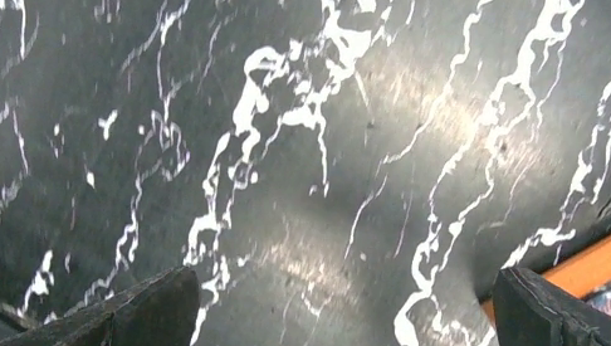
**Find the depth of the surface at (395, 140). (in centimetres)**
about 31.9 cm

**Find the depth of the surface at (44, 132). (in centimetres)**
about 34.8 cm

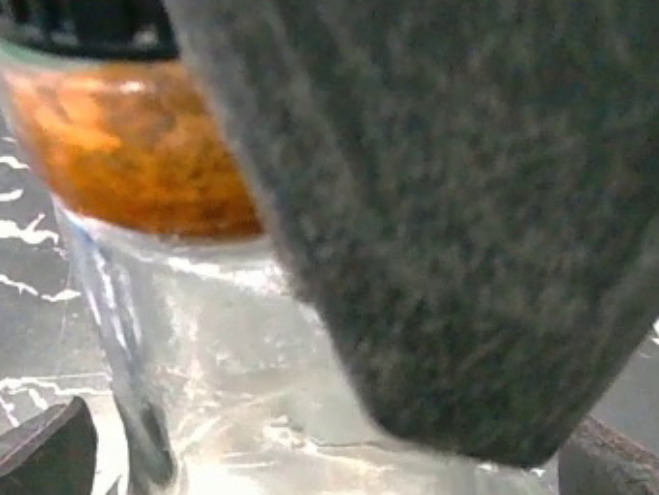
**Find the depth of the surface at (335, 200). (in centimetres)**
about 4.3 cm

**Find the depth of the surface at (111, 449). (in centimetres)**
about 30.4 cm

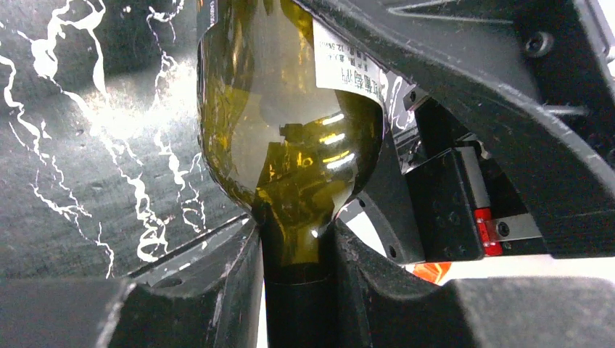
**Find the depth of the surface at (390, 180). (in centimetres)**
about 16.8 cm

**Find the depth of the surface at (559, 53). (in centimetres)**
about 8.9 cm

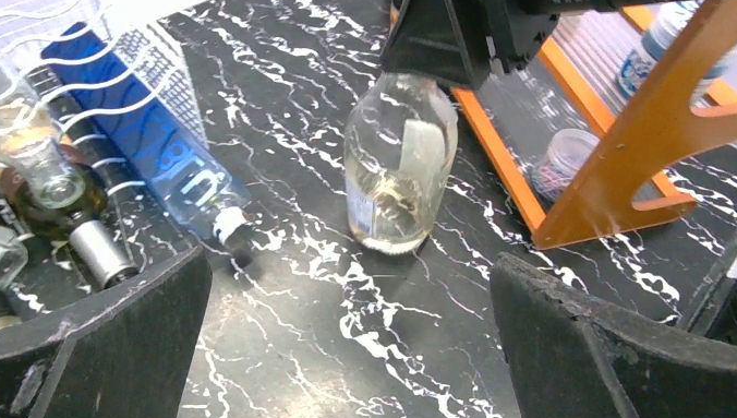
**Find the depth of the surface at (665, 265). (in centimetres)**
about 49.3 cm

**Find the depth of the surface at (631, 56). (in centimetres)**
about 38.2 cm

